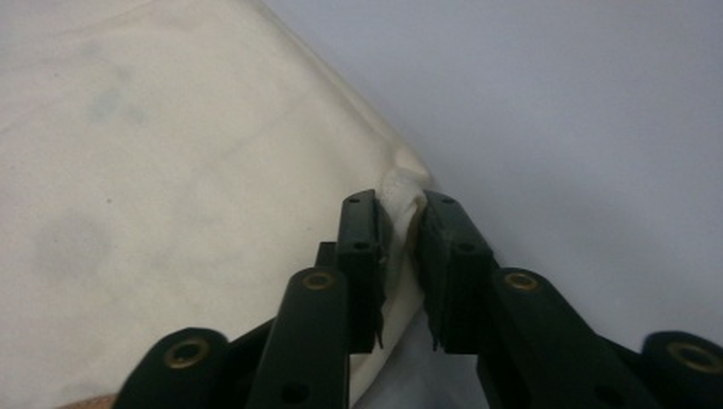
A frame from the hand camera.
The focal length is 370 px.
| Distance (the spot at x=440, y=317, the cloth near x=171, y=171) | 9.9 centimetres |
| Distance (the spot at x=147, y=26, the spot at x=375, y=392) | 16.2 centimetres |
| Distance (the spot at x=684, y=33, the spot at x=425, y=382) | 15.9 centimetres |
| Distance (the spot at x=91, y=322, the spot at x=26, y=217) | 4.5 centimetres |
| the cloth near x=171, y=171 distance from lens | 12.3 centimetres |
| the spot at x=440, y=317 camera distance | 7.5 centimetres |
